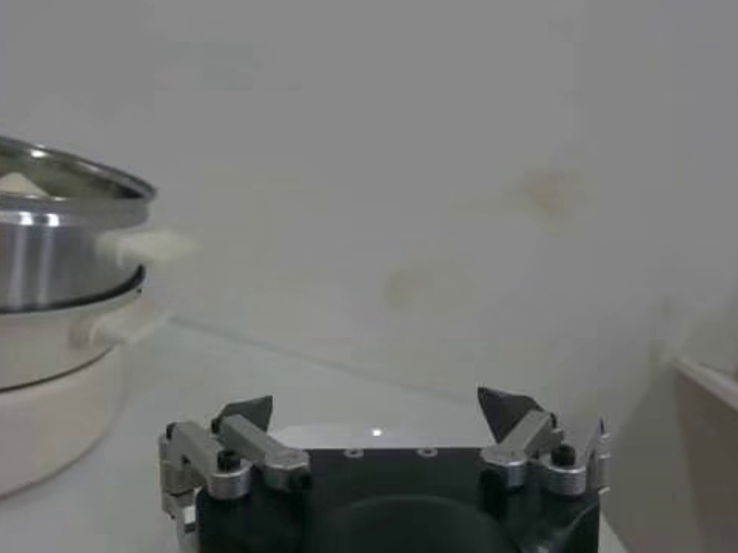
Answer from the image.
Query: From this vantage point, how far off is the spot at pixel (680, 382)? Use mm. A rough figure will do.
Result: 720
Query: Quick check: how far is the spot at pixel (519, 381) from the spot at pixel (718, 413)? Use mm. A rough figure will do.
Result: 278
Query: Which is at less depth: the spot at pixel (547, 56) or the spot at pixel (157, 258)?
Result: spot at pixel (157, 258)
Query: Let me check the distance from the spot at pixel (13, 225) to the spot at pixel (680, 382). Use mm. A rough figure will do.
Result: 798
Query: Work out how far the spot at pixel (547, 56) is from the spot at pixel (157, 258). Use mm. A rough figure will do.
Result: 538
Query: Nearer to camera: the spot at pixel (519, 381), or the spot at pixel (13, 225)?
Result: spot at pixel (13, 225)
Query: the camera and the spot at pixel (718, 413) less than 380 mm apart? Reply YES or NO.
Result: NO
